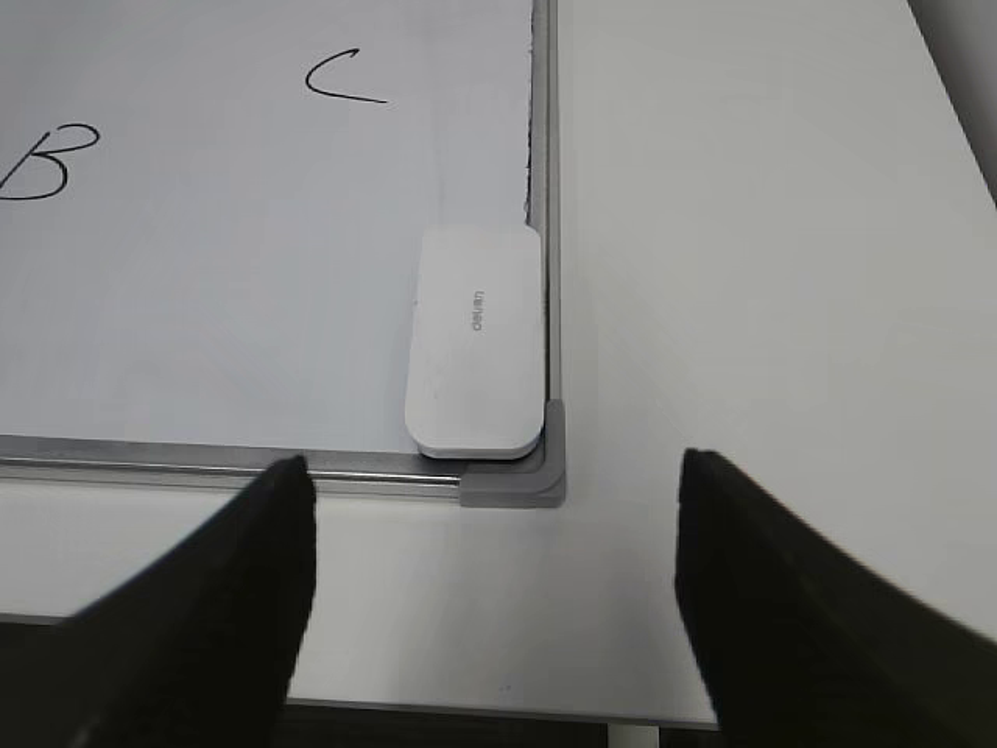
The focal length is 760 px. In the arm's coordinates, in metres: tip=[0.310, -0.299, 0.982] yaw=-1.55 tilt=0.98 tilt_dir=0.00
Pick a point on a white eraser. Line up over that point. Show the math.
White eraser: pixel (475, 393)
Where the gripper would land: (468, 692)
Offset right in the picture ≈ 0.001 m
Offset up in the picture ≈ 0.113 m
Picture right, in the arm's axes = (cos(yaw), sin(yaw)) = (cos(-1.55), sin(-1.55)) = (0.021, -1.000)
Picture up, in the arm's axes = (-sin(yaw), cos(yaw)) = (1.000, 0.021)
Move = offset right × picture right + offset up × picture up = 0.001 × (0.021, -1.000) + 0.113 × (1.000, 0.021) = (0.113, 0.001) m
New position = tip + move = (0.310, -0.299) + (0.113, 0.001) = (0.423, -0.298) m
Distance to move = √(0.113² + 0.001²) = 0.113 m
Lined up before moving (within 0.02 m)? 0.113 ≥ 0.02, so no
